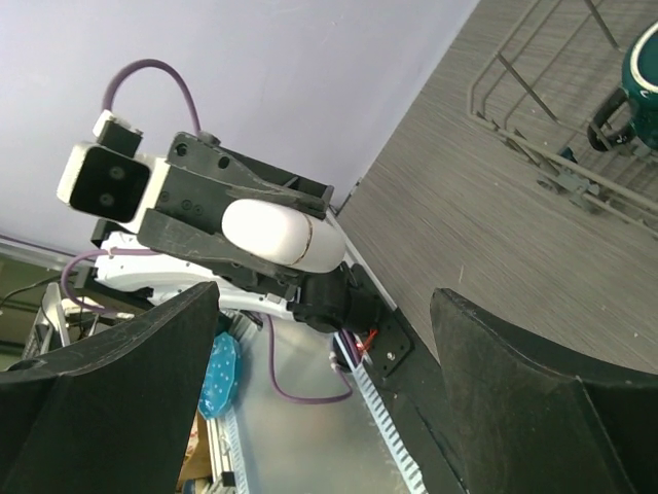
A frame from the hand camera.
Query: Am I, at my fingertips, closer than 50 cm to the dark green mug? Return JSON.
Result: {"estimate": true}
